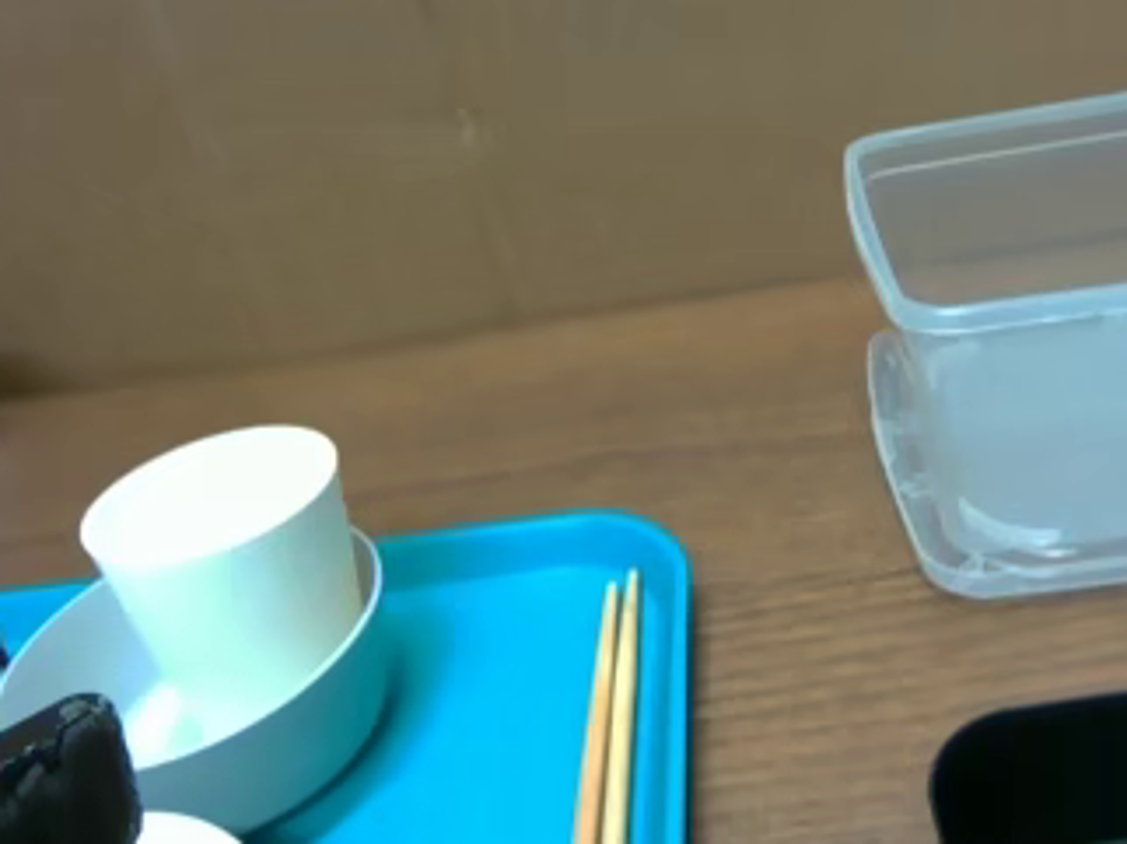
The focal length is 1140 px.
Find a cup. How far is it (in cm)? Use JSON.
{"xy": [215, 534], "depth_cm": 34.1}
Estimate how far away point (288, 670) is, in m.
0.342
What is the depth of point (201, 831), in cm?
27.4
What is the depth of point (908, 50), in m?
0.573
